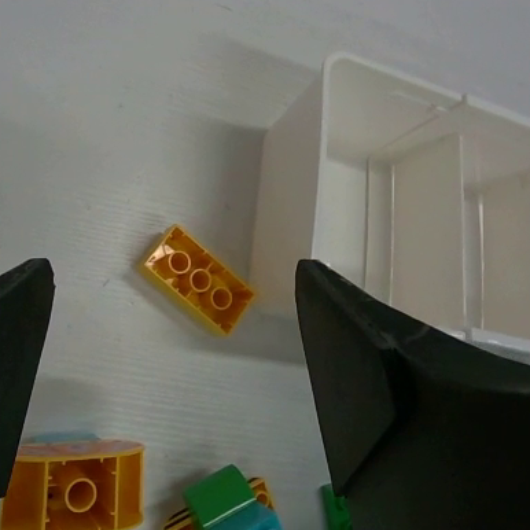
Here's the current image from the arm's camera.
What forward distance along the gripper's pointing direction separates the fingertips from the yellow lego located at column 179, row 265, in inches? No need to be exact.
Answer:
Estimated 4 in.
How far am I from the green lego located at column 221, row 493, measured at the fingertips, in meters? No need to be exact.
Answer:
Something like 0.18 m.
